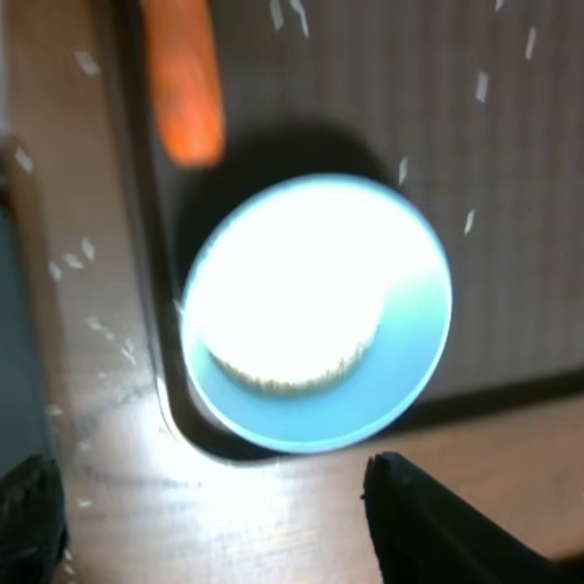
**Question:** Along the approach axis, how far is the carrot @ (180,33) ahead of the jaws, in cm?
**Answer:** 16.2

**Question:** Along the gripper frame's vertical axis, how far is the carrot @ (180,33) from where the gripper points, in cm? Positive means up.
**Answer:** 7.3

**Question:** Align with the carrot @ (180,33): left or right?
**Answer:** left

